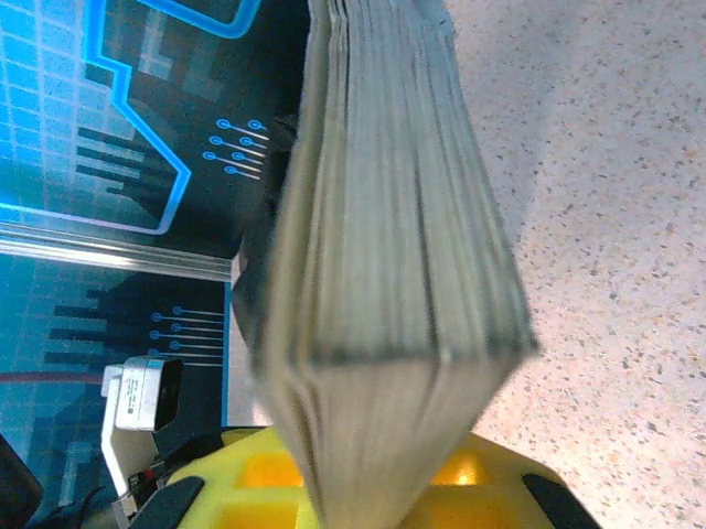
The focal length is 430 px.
Along the camera's viewing axis, the spot at pixel x=504, y=197 is 310 mm out.
As the crow flies, the spot at pixel x=554, y=160 to the spot at pixel x=659, y=375 is 142 mm.
Relative to the camera, the spot at pixel x=221, y=223 sits at a depth of 821 mm.
Ranking the spot at pixel x=554, y=160 and the spot at pixel x=484, y=139 by depth, the farther comes out as the spot at pixel x=484, y=139.
How much farther the spot at pixel x=491, y=164 is than the spot at pixel x=659, y=375 from the camera: 116 mm.
The distance from the spot at pixel x=129, y=298 to the spot at pixel x=491, y=164 is 770 mm.
